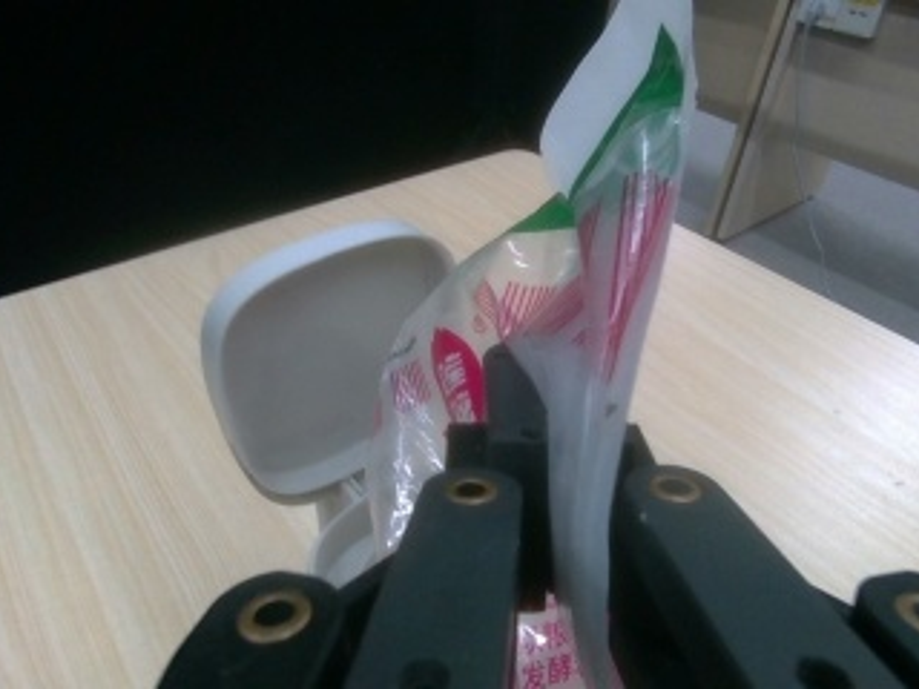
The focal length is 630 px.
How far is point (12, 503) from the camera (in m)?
0.296
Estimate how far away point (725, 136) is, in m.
1.721
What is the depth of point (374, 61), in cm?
55.8
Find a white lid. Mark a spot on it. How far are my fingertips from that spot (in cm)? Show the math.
Where the fingertips would meet: pixel (525, 380), depth ~ 11.2 cm
White lid: pixel (308, 311), depth ~ 15.7 cm
Ahead = object depth - fingertip depth = 15.7 - 11.2 = 4.5 cm
Right of the fingertips ~ -5.1 cm
Down from the fingertips ~ -1.5 cm
Total distance = sqrt(ahead**2 + right**2 + down**2) = sqrt(4.5**2 + (-5.1)**2 + (-1.5)**2) = 7.0 cm
